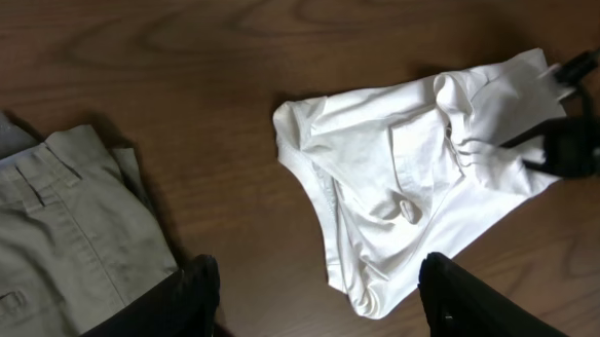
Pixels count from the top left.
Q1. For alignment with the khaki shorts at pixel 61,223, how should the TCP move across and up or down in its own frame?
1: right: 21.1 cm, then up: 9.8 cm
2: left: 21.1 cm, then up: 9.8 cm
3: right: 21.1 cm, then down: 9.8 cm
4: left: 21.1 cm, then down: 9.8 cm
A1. 4

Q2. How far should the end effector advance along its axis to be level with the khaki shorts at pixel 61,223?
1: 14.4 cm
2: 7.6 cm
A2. 1

